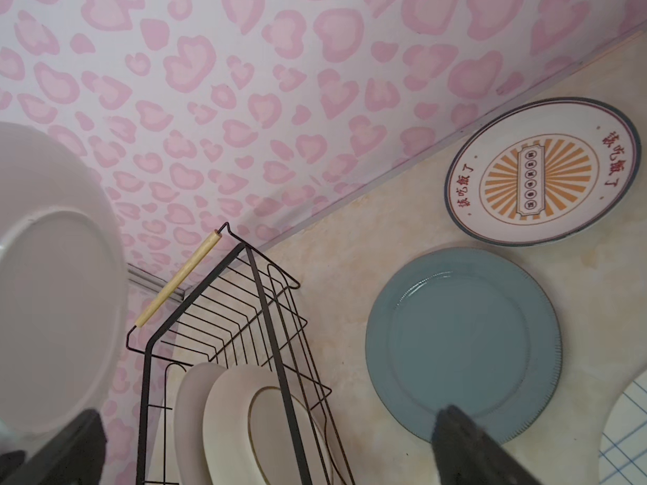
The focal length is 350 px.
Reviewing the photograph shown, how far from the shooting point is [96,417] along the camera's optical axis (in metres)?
0.09

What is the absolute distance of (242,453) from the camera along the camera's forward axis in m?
0.35

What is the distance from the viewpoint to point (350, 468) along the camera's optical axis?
0.49 meters

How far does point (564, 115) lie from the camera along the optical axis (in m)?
0.50

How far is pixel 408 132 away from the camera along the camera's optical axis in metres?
0.64

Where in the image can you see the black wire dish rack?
(255,303)

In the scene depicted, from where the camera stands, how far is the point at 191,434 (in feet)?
1.14

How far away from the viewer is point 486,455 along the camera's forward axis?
81 mm

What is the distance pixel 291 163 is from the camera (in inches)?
26.67

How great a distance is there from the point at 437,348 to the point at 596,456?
161 mm

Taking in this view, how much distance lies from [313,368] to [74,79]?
601 mm

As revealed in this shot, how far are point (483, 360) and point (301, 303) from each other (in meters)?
0.32

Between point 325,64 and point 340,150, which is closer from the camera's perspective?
point 325,64

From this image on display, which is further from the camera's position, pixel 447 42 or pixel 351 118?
pixel 351 118

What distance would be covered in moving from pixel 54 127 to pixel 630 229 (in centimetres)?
85.1

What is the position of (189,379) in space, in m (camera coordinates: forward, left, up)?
(0.404, 0.160, -0.152)

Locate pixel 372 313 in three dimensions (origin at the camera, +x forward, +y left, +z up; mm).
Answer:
(545, -66, -97)
